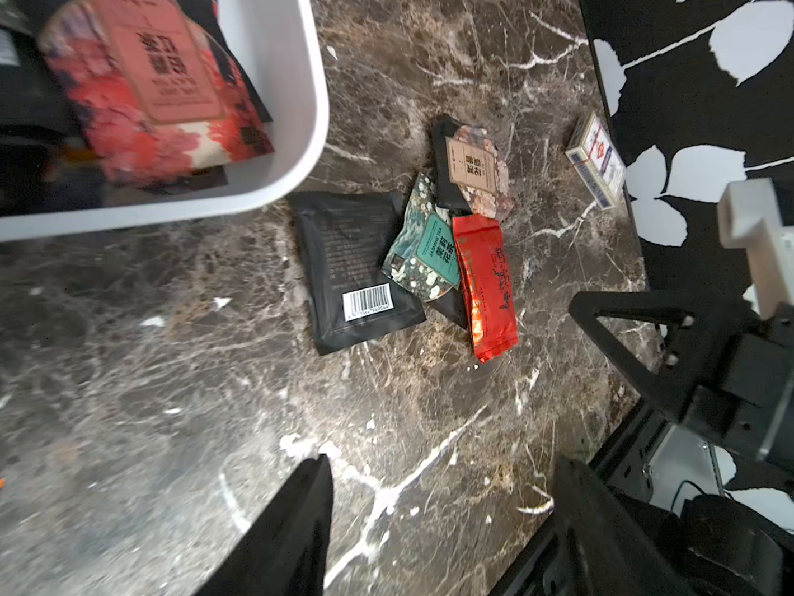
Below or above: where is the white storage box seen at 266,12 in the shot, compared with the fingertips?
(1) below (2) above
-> 2
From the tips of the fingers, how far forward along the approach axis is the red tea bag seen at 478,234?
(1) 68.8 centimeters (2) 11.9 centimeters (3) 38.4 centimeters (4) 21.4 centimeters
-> 4
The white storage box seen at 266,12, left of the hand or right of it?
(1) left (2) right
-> 1
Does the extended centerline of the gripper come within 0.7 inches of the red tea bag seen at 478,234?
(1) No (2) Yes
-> 1
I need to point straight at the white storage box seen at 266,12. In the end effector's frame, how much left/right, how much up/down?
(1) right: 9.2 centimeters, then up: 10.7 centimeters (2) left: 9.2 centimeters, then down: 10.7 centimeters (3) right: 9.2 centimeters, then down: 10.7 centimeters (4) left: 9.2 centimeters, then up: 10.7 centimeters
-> 4
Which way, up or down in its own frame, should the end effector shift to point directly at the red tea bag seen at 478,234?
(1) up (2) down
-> 2
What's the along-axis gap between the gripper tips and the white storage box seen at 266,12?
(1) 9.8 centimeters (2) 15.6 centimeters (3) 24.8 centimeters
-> 2
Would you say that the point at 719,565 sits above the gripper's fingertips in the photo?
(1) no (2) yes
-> 1
